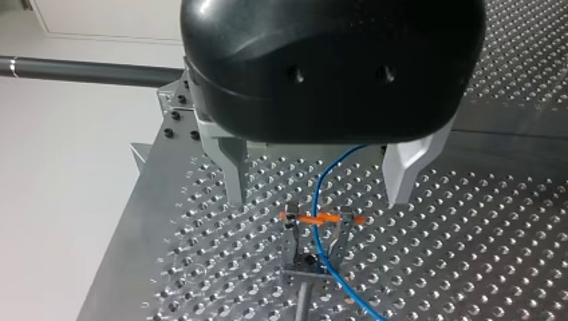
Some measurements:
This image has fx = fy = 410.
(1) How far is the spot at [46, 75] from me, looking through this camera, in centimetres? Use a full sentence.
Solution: The depth of the spot at [46, 75] is 59.1 centimeters.
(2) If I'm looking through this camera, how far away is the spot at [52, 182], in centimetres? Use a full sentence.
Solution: From the viewpoint of this photo, the spot at [52, 182] is 133.5 centimeters away.
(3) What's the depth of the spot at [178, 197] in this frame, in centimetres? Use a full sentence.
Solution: The camera depth at the spot at [178, 197] is 39.8 centimeters.
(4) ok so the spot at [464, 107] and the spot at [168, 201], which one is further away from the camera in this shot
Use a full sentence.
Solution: Seen from the camera, of the spot at [464, 107] and the spot at [168, 201] the further one is the spot at [464, 107].
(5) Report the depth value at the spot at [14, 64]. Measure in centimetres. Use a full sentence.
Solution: The estimated depth of the spot at [14, 64] from the camera is 58.3 centimeters.
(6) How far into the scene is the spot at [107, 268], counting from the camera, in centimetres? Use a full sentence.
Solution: The distance between the lens and the spot at [107, 268] is 34.5 centimeters.
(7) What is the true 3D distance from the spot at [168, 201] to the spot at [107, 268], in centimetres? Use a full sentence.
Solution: The distance from the spot at [168, 201] to the spot at [107, 268] is 8.1 centimeters.
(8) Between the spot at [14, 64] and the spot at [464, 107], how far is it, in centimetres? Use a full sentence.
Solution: Measured in 3D, the distance from the spot at [464, 107] to the spot at [14, 64] is 61.9 centimeters.
